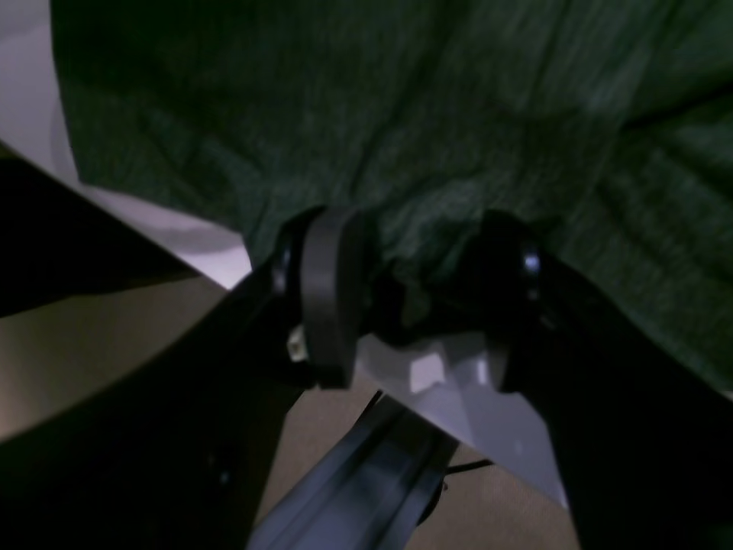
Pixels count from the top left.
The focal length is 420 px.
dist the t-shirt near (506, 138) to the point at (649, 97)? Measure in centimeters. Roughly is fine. Straight line: 4 centimeters.
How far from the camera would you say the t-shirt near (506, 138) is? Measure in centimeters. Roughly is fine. 11 centimeters or so.
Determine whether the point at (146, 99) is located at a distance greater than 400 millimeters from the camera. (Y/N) N.
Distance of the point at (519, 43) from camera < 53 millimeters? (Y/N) N.
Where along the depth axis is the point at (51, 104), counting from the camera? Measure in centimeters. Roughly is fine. About 24 centimeters from the camera.
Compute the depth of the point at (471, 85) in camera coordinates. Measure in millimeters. 119 millimeters.
